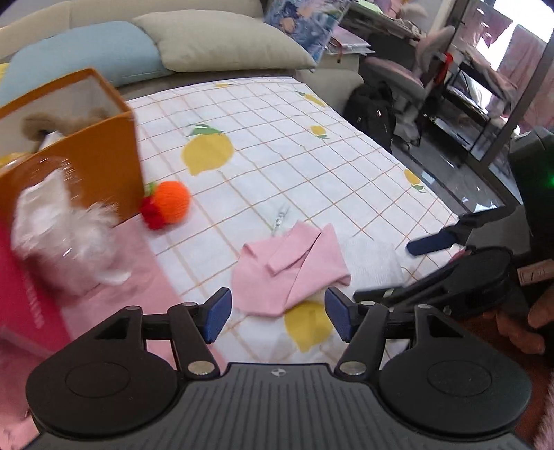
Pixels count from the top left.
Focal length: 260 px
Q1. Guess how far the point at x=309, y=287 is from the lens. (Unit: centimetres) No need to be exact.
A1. ~22 cm

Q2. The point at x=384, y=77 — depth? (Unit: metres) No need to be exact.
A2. ~1.18 m

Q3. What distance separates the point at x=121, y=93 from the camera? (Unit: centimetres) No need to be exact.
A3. ~42 cm

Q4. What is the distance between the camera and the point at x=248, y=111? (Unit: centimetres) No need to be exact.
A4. ~43 cm

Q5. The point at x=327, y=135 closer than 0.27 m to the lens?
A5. nope

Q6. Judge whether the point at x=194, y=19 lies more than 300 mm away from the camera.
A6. yep

